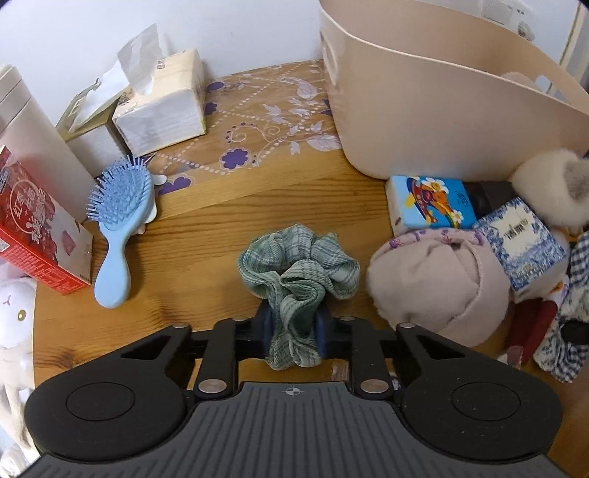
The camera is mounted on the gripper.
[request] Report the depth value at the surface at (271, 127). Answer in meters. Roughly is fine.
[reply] 0.26 m
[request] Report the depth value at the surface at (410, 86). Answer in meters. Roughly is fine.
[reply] 0.12 m
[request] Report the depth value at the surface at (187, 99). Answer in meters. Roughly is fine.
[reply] 0.21 m
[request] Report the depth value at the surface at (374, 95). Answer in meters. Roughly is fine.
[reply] 0.14 m
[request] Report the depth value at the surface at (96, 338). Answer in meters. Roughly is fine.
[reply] 0.17 m
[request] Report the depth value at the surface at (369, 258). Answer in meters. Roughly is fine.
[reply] 0.19 m
